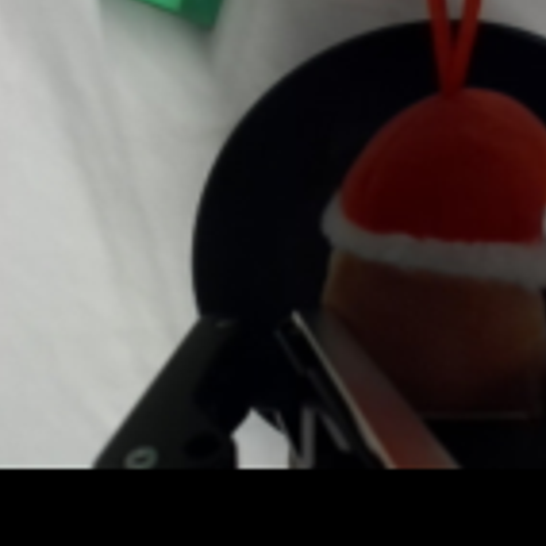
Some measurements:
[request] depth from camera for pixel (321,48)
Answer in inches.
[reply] 7.9 in.
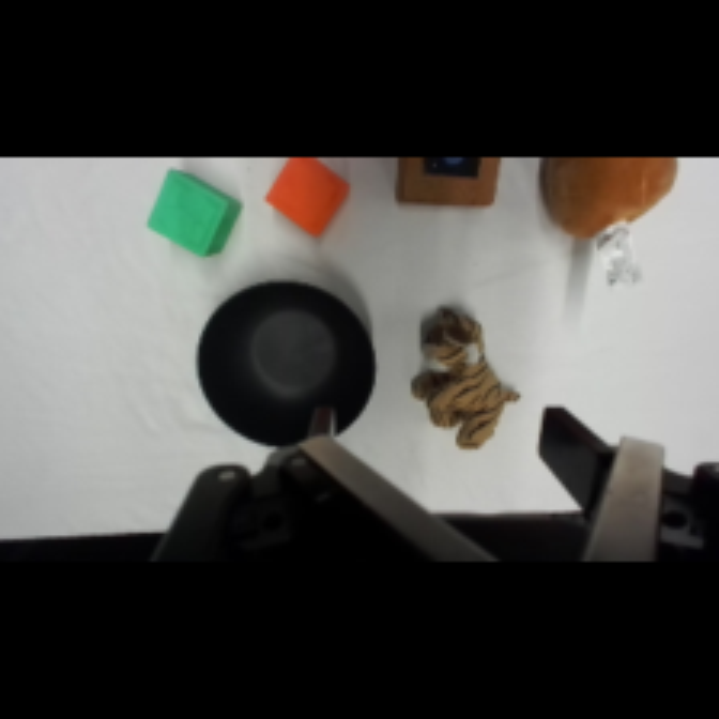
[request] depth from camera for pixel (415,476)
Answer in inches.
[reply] 19.8 in.
